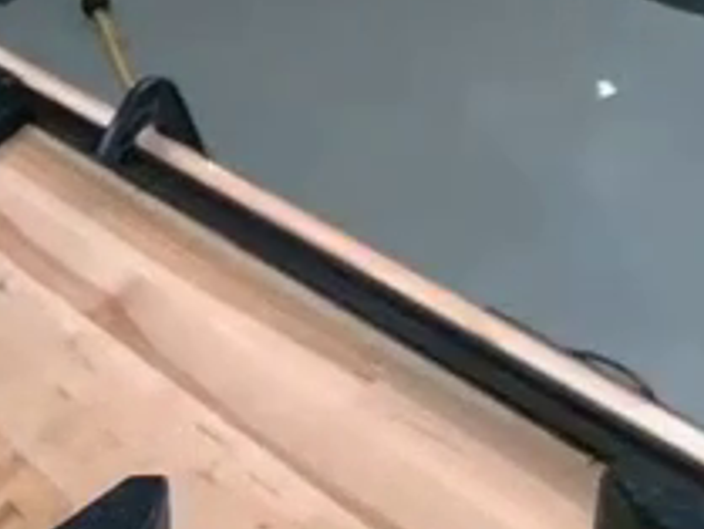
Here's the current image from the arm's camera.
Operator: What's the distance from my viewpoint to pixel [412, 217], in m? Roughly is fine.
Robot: 1.9 meters
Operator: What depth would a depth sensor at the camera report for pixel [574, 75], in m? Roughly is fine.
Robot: 2.1 meters
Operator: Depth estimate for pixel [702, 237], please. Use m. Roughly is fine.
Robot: 1.8 meters
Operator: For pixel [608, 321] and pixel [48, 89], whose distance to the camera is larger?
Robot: pixel [608, 321]
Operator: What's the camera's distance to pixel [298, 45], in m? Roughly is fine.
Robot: 2.4 meters
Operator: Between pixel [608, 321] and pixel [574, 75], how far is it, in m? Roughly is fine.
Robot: 0.6 meters
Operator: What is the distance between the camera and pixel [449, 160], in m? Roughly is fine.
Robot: 2.0 meters
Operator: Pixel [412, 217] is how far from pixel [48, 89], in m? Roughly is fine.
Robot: 1.2 meters
